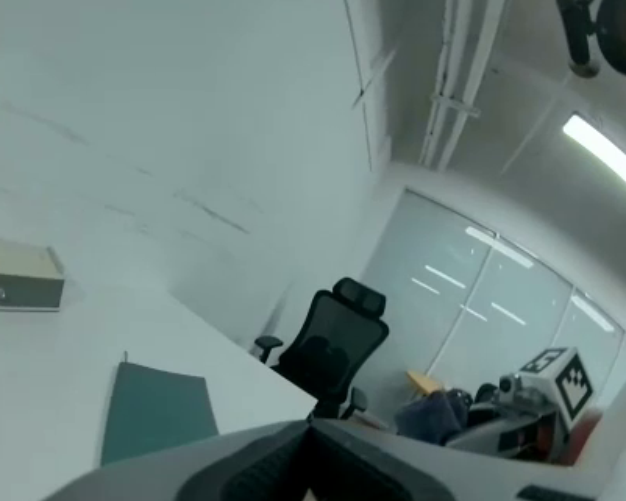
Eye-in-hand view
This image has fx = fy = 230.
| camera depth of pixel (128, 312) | 0.42 m. |
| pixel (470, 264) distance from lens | 2.12 m. |
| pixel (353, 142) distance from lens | 1.47 m. |
